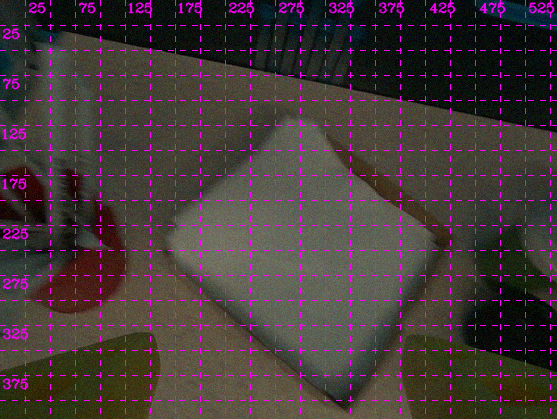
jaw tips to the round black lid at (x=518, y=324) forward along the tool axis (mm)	210
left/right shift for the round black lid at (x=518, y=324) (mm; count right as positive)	243
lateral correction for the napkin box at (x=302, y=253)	right
